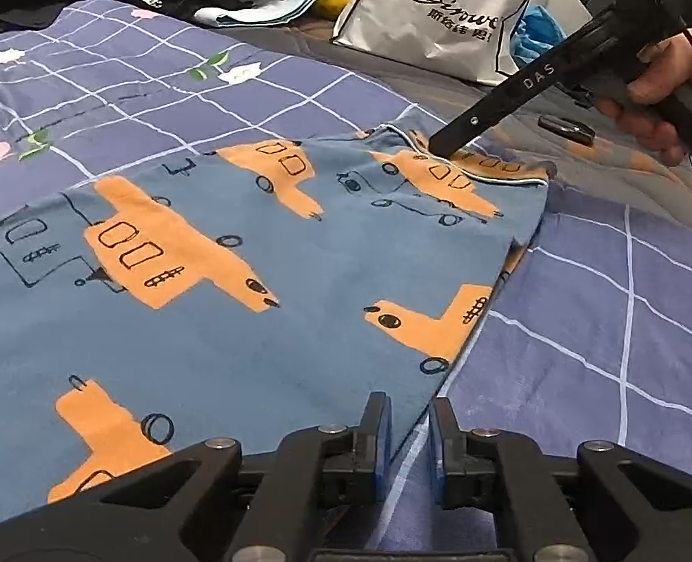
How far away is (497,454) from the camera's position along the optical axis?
0.097 meters

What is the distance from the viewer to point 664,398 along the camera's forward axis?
0.625ft

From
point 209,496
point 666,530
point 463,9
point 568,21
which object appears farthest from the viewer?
point 568,21

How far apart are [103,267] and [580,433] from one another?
0.626ft

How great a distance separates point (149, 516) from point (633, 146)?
84.2cm

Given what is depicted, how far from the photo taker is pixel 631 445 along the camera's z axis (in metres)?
0.167

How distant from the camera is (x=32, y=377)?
144 millimetres

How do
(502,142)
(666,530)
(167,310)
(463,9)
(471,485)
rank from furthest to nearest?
(463,9) → (502,142) → (167,310) → (471,485) → (666,530)

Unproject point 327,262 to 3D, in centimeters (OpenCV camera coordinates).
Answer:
(-0.8, -0.8, 22.8)

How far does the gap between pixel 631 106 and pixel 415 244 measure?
0.185m

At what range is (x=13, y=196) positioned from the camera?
219 millimetres

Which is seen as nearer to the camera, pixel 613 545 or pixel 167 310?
pixel 613 545

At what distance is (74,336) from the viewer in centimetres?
16.0

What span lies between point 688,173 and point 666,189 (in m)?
0.197

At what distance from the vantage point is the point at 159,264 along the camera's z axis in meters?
0.197

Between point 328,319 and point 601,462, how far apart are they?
130 mm

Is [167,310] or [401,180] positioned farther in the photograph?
[401,180]

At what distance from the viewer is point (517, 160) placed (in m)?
0.405

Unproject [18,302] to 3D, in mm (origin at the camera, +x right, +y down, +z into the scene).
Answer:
(-122, 7, 163)

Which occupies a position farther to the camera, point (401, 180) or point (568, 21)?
point (568, 21)

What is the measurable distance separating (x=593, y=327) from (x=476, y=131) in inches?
6.48

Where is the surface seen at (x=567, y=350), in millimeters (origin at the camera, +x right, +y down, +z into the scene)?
(94, 30, 206)

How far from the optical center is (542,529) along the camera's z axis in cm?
6.3
